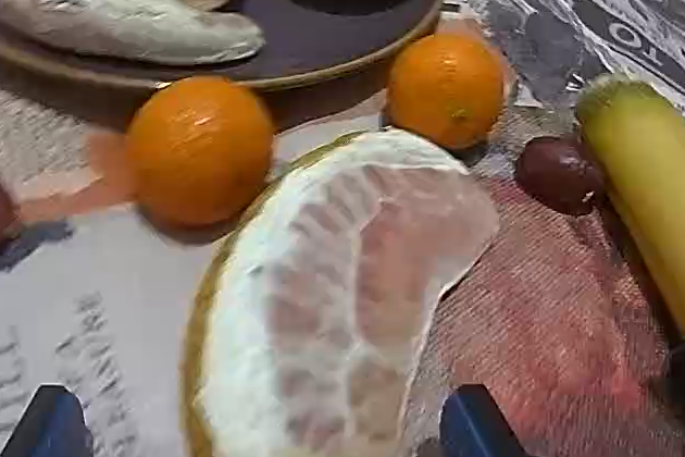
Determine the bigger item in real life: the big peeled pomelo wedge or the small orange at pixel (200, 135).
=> big peeled pomelo wedge
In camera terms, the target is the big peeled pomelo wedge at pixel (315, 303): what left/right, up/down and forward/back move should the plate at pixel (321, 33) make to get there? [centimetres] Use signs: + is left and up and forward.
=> [0.8, -7.9, -7.8]
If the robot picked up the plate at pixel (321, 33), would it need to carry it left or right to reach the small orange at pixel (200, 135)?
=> left
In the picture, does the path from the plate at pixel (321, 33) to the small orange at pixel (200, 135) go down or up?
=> down
